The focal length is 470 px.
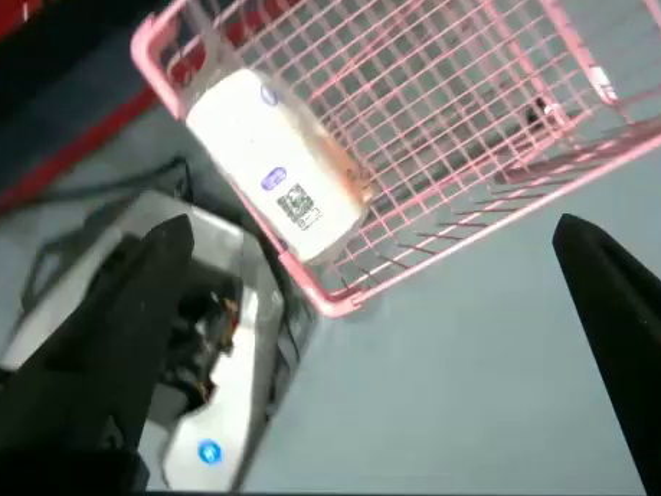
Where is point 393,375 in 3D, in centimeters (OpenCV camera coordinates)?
(14.2, 28.8, 106.9)

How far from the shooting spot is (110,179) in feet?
3.666

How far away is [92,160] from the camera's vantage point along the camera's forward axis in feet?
3.630

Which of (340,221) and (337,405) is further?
(337,405)

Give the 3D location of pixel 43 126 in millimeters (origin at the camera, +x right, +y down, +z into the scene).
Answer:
(-650, -276, 1079)

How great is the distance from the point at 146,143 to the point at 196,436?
65.4 cm

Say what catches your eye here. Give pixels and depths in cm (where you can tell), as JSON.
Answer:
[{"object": "white package", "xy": [271, 183], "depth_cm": 39.7}, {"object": "cart", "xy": [452, 75]}]

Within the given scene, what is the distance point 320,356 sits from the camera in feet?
3.489

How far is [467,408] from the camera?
1082 mm

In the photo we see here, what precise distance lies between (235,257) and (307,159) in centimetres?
54.7

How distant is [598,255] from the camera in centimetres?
10.4

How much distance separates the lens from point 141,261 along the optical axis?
0.106m

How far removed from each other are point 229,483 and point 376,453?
343mm

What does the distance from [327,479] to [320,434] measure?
120 millimetres

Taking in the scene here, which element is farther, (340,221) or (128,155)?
(128,155)

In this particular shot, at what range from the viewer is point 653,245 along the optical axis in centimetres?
112.2

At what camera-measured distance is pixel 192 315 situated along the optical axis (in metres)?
0.942
